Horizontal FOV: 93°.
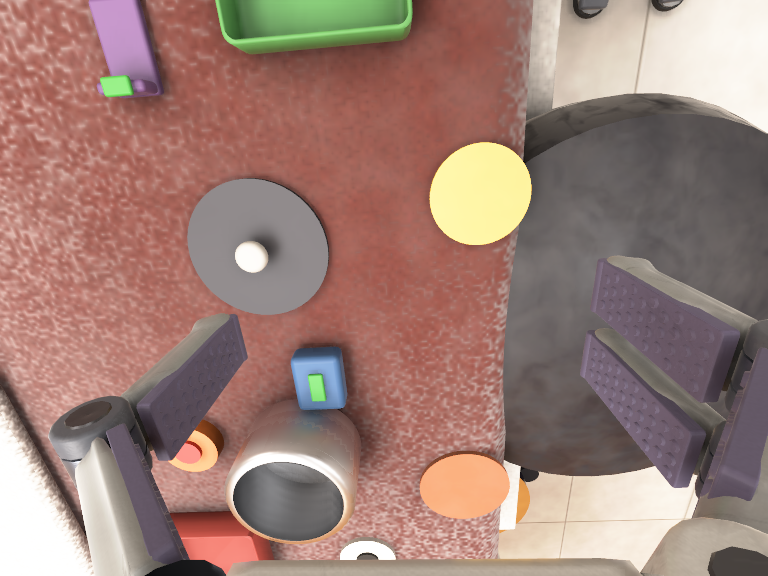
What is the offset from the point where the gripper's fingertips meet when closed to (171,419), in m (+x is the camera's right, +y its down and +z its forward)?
(-0.063, 0.019, -0.037)

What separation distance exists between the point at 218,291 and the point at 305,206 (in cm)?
11.3

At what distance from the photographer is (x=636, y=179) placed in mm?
305

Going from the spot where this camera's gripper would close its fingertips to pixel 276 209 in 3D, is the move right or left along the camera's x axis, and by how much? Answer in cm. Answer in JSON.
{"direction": "left", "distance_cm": 9.7}

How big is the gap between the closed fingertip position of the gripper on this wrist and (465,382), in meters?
0.26

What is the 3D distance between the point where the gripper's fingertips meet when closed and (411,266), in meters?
0.19

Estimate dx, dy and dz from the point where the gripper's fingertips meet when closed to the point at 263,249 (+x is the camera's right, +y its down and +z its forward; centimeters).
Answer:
(-10.6, -4.5, 16.6)

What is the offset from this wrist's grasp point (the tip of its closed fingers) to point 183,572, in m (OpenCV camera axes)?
(-0.036, 0.024, -0.081)

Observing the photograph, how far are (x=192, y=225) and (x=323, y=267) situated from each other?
0.11 meters

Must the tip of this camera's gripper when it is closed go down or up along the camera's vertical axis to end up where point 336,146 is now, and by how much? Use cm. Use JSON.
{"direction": "up", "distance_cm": 12.4}

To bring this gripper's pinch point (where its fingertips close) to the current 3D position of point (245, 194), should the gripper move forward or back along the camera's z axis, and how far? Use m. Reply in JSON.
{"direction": "forward", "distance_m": 0.166}

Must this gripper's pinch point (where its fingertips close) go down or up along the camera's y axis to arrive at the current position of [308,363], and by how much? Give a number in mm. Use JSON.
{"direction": "down", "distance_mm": 54}

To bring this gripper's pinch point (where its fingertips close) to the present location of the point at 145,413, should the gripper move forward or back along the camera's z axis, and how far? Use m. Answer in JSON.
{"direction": "back", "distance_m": 0.043}

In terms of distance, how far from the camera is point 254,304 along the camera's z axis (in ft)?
1.09

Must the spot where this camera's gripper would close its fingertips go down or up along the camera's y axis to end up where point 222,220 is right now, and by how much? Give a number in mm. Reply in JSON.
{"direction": "up", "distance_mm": 70}

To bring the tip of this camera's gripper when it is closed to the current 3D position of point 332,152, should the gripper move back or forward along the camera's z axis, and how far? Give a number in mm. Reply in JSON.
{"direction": "forward", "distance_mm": 157}

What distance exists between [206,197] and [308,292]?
0.11 meters

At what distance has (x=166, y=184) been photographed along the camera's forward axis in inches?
11.77

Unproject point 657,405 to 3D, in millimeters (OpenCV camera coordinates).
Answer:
(69, 30, 93)

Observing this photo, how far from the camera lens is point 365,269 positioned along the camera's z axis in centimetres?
32.2
